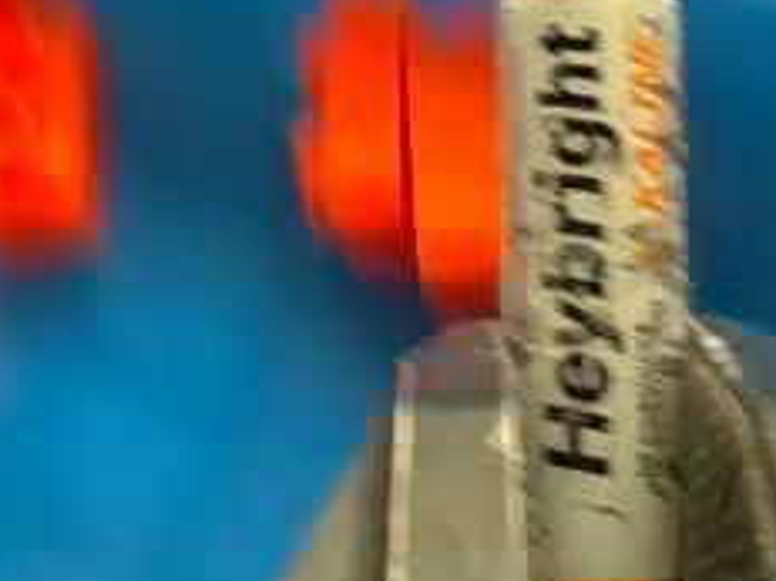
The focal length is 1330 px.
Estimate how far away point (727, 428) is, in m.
0.079
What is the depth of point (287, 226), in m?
0.192
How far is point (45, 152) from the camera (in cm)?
19.7
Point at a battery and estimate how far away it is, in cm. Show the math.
Position in the image: (596, 280)
Endpoints: (504, 273), (682, 268)
Apparent size = √((682 − 504)² + (273 − 268)²) = 178 px
Actual size ≈ 1.3 cm
Depth = focal length × actual size ÷ apparent size = 1330 × 1.3 ÷ 178 = 9.7 cm
